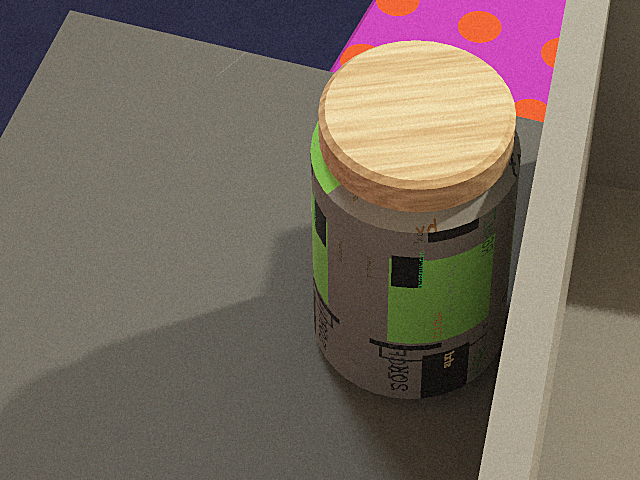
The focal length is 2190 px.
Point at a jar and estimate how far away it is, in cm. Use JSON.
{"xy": [413, 217], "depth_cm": 67.8}
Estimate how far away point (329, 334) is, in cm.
74.8
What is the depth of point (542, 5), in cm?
87.4
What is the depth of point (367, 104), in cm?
68.5
